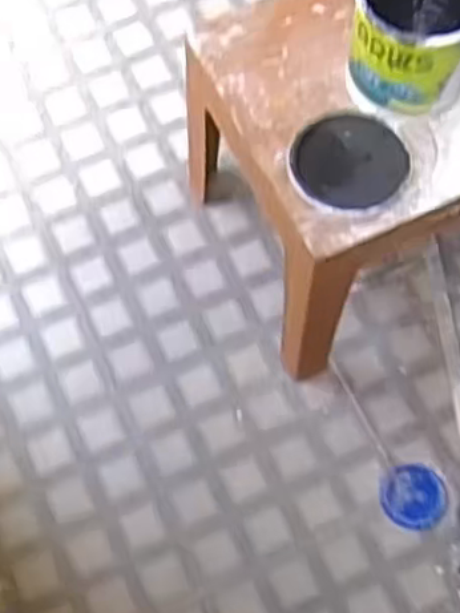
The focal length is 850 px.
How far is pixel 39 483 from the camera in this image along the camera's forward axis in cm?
153.5

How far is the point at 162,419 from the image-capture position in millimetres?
1585

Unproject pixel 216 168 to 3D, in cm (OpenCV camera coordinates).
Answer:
(-2.8, -28.2, 178.2)

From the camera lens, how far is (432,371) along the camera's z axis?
159.2 cm

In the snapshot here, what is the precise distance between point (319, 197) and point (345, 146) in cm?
8.3

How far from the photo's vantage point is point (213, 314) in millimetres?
1655

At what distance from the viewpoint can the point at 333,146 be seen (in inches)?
49.58

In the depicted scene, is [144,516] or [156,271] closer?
[144,516]

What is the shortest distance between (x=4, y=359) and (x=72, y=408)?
6.56 inches

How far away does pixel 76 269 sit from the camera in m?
1.716

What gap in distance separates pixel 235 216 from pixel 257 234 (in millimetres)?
73

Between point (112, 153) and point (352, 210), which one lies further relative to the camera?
point (112, 153)

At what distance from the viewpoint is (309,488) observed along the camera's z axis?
1.520 metres

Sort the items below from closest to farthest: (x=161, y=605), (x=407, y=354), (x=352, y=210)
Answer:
(x=352, y=210), (x=161, y=605), (x=407, y=354)

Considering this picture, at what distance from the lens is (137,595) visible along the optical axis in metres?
1.447

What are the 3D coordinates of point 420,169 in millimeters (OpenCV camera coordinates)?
(279, -198, 1259)

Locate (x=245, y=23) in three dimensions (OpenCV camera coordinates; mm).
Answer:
(25, -442, 1375)

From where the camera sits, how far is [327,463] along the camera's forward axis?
1536mm

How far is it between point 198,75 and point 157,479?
0.690m

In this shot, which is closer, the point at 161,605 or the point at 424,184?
the point at 424,184

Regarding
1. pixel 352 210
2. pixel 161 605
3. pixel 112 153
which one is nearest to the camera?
pixel 352 210

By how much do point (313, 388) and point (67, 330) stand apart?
483 mm

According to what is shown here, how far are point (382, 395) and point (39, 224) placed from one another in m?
0.774
